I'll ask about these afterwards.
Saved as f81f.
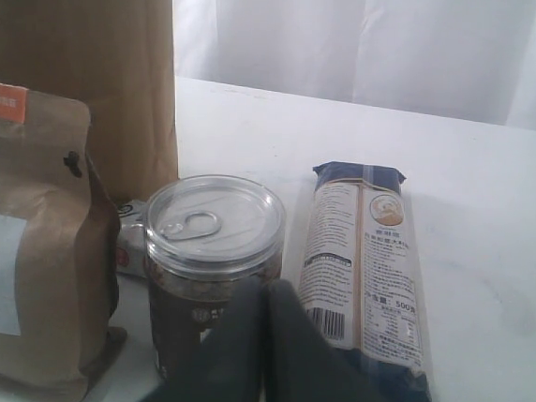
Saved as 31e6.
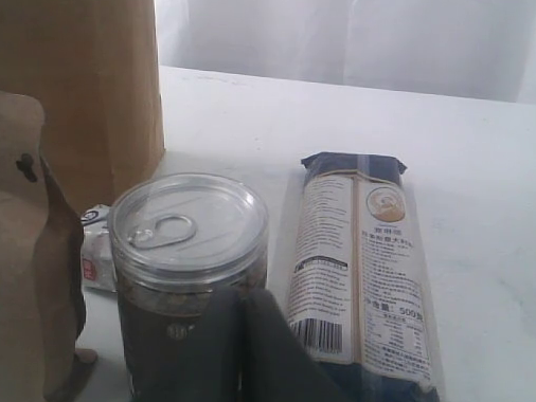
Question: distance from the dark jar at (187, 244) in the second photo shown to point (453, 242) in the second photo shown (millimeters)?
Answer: 280 mm

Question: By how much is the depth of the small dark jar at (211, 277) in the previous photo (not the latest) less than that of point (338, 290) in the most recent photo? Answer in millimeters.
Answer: 112 mm

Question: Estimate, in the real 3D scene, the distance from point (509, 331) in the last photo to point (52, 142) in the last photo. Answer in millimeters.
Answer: 339 mm

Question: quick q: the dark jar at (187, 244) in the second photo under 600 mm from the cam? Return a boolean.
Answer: true

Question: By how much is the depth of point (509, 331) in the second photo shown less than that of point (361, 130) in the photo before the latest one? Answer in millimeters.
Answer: 291 mm

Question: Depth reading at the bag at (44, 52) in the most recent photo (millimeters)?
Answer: 321 mm

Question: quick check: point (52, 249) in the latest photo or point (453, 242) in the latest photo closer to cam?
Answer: point (52, 249) in the latest photo

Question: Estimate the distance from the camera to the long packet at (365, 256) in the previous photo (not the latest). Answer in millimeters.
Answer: 378 mm

